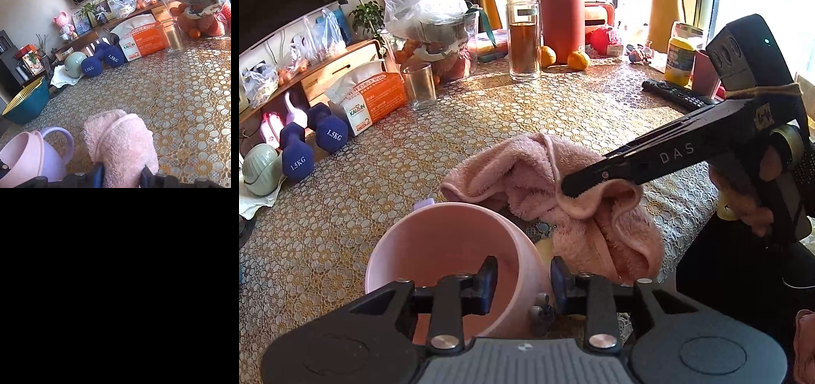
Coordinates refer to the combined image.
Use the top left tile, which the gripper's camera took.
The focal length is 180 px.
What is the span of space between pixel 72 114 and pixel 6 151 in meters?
0.21

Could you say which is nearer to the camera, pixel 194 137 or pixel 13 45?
pixel 194 137

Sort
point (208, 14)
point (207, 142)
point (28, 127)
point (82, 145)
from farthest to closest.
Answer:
point (28, 127) > point (208, 14) > point (82, 145) > point (207, 142)

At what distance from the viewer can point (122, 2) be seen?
146.1 centimetres

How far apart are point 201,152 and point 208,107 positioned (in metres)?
0.08

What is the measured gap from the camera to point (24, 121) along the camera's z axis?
52.1cm

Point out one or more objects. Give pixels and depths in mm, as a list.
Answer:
- towel [122, 139]: 131 mm
- lilac handle [59, 139]: 349 mm
- cup [25, 153]: 166 mm
- teal bowl [28, 103]: 484 mm

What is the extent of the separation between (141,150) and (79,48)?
2019mm

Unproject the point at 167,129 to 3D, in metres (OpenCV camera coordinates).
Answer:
(0.070, 0.046, 0.234)

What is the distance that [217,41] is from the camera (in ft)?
1.24

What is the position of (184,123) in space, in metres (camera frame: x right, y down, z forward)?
(0.093, 0.037, 0.227)

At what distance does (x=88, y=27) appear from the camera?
199.7cm

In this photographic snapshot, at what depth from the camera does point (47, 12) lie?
6.639 ft

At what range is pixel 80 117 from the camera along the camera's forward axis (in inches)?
14.91

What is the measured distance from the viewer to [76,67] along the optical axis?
56.5 centimetres

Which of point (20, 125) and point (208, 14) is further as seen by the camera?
point (20, 125)

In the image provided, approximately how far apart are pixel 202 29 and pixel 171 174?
395mm

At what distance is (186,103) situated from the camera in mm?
255
